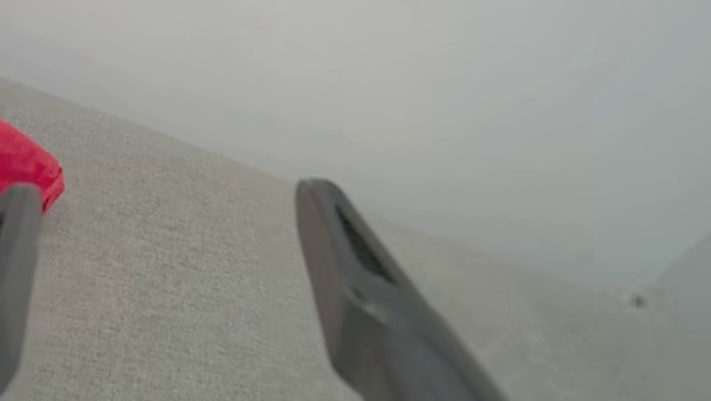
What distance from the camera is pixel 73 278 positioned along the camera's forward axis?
0.28 metres

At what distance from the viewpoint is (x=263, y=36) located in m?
0.56

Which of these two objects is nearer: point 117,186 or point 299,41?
point 117,186

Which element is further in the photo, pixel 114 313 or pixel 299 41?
pixel 299 41

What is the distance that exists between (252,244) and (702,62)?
0.53 meters

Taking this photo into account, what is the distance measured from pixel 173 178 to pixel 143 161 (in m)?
0.02

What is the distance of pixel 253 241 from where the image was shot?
379mm

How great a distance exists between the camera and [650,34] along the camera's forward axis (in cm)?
66.9

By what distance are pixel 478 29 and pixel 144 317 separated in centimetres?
43.5

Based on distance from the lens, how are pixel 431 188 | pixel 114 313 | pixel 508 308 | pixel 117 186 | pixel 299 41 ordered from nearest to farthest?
pixel 114 313 < pixel 117 186 < pixel 508 308 < pixel 299 41 < pixel 431 188

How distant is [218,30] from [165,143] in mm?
167

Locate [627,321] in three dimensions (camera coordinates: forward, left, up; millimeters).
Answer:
(554, -189, -84)

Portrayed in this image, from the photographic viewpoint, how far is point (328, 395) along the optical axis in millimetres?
317

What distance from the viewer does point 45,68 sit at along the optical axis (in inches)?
20.61

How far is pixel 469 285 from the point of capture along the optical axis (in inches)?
18.47

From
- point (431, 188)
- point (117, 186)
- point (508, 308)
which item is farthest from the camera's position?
point (431, 188)

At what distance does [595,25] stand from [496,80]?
0.10 metres

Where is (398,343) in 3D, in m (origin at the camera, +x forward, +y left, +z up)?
(0.082, -0.004, -0.016)

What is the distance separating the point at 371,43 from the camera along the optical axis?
0.59 meters

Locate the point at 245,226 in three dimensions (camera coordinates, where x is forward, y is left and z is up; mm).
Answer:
(388, 64, -16)

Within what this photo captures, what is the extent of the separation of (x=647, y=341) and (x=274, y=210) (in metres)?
0.29

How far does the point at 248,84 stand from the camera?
0.59m

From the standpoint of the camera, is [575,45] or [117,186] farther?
[575,45]
